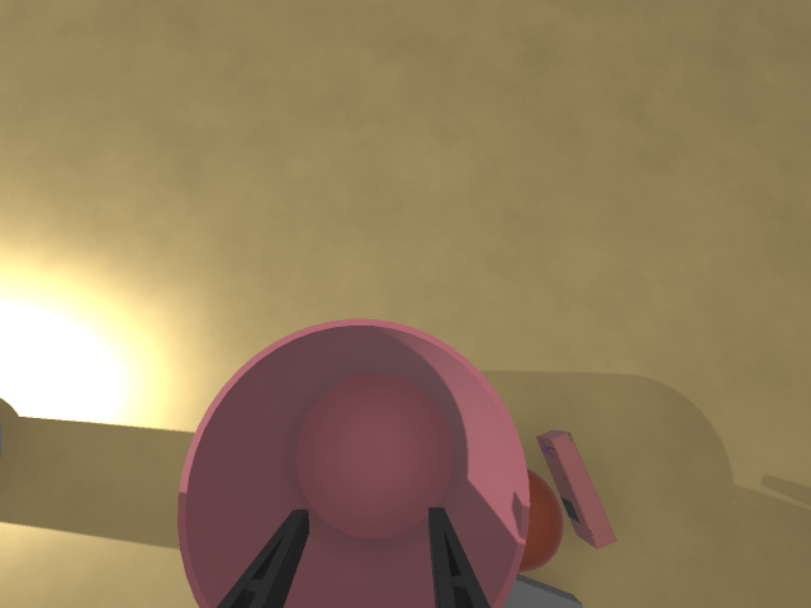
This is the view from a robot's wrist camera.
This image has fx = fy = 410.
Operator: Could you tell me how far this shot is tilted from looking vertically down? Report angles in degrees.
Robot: 15
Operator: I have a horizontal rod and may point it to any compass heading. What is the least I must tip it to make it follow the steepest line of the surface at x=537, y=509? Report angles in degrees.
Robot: 23
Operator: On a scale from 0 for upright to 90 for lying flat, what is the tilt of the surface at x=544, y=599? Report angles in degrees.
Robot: 89
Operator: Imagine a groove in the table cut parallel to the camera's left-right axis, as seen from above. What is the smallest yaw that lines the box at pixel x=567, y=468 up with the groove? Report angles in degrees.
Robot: 71
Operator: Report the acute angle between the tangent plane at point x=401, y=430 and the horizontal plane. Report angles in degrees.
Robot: 0
